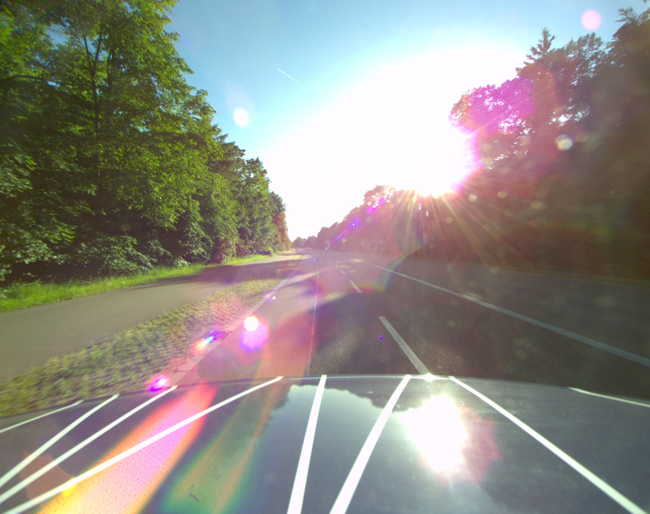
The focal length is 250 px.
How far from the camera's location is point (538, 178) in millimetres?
17160

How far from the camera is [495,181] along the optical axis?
21.8 m

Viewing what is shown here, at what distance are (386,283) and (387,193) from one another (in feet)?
193

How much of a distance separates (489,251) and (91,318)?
1054 inches

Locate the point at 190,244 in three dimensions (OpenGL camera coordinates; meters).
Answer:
(-8.92, 0.85, -16.44)

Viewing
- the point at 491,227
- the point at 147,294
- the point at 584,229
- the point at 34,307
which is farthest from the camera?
the point at 491,227

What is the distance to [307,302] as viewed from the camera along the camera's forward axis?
7590 millimetres

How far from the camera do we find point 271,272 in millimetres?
17143

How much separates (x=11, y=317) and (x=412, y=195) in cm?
4422

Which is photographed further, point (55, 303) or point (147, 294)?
point (147, 294)

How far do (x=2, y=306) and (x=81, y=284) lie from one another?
9.16 feet

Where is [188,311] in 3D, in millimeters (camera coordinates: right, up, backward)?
(-3669, -1453, -6729)

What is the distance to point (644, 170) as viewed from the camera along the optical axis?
11.8 metres

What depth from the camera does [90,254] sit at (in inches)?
408

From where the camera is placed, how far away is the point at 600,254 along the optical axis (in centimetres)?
1466

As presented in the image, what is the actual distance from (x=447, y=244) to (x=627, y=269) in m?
18.3

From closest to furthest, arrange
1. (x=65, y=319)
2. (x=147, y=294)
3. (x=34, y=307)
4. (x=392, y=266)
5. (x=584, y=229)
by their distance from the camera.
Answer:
1. (x=65, y=319)
2. (x=34, y=307)
3. (x=147, y=294)
4. (x=584, y=229)
5. (x=392, y=266)

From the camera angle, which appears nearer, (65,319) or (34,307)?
(65,319)

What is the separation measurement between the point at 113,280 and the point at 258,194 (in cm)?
3193

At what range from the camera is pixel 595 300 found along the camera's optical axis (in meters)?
7.10

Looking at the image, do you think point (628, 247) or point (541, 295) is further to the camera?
point (628, 247)

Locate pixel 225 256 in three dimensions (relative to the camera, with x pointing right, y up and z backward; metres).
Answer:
(-8.54, 0.05, -21.28)

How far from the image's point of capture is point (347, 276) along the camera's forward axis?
46.5 feet
